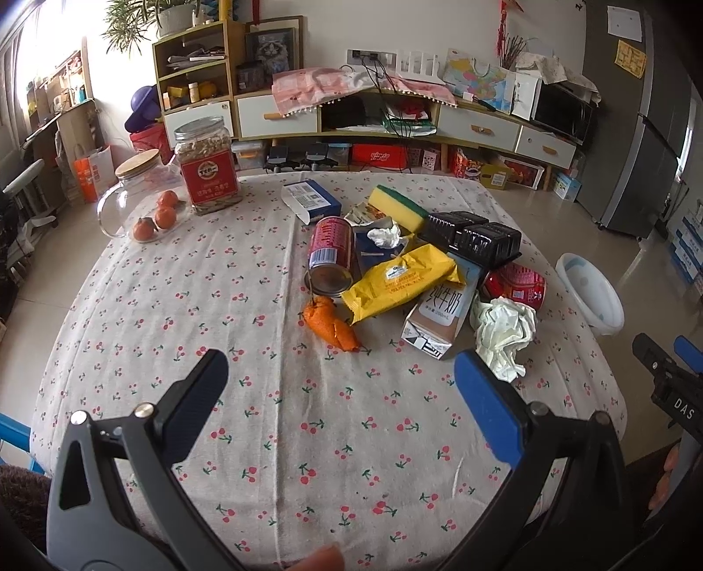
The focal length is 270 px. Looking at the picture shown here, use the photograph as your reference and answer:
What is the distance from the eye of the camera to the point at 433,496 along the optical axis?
14.9 centimetres

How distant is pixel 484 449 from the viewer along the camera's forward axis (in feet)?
0.565

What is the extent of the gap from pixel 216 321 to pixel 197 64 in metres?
1.222

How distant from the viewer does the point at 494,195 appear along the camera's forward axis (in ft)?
3.760

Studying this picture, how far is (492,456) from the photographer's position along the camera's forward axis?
16.6cm

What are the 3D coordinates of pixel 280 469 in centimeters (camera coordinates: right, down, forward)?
(-4.5, 14.8, 16.4)

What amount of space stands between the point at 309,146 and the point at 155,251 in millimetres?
985

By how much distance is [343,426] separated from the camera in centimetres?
19.6

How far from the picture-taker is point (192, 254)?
332 mm

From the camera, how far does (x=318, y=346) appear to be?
0.821 ft

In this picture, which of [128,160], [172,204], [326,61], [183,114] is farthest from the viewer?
[326,61]

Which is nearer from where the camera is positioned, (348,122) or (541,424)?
(541,424)

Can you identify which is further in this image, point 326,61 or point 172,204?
point 326,61

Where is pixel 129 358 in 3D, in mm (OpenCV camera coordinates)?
(-229, 89, 218)

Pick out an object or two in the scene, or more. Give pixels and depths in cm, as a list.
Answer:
- orange peel (331,324): 24.7 cm
- table (185,308): 27.1 cm

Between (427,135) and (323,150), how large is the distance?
1.597ft

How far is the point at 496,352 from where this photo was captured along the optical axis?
0.705 feet

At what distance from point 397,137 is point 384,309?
1102 millimetres
